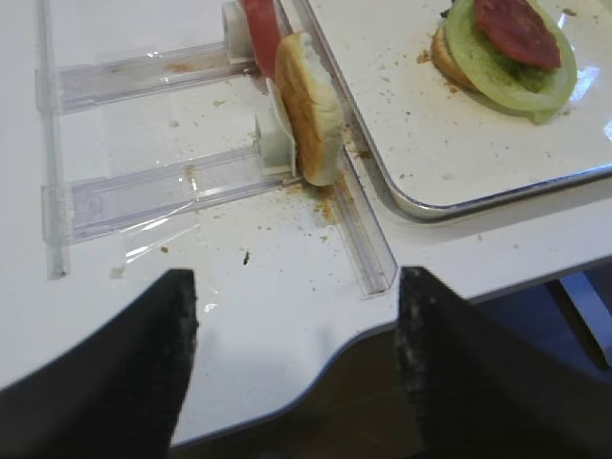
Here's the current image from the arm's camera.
jaw alignment to the tomato slice at x=257, y=17 (cm; positive means right and down)	[-2.1, -5.1]
fingertip plane to the tomato slice at x=257, y=17 (cm)	22.9
